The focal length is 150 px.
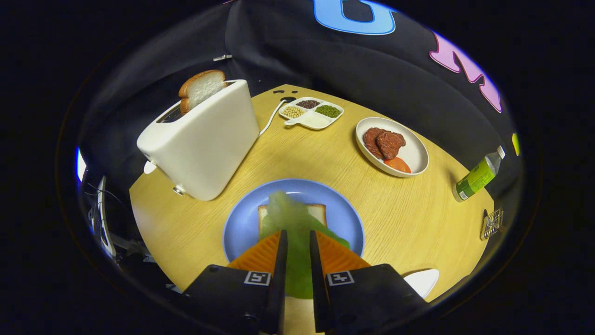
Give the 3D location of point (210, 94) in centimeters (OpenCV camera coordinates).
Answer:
(-14.2, -14.2, 17.5)

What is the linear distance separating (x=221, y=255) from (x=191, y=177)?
14.2 cm

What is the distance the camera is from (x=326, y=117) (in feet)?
1.209

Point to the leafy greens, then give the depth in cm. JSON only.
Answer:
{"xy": [290, 218], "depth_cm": 18.0}

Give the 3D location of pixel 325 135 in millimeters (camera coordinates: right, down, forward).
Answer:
(57, -103, 348)

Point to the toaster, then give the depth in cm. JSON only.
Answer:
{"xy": [204, 139], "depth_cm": 17.1}

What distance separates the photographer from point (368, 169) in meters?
0.288

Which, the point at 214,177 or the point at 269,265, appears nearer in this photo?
the point at 269,265

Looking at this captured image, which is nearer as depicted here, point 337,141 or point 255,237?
point 255,237

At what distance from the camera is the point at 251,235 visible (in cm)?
19.7

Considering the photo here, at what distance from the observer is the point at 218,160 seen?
212mm

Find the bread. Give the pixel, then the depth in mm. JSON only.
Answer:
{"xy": [318, 211], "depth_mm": 208}

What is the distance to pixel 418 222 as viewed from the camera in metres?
0.212

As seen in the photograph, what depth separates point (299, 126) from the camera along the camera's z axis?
1.210 ft

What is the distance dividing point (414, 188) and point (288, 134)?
322 mm

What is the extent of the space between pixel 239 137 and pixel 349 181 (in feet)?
0.725

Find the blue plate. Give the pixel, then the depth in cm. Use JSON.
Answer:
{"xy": [241, 228], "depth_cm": 20.0}

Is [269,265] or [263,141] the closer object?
[269,265]

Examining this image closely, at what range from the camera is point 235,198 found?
24.2 centimetres

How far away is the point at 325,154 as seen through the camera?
1.016 ft

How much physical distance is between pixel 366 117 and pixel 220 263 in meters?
0.548
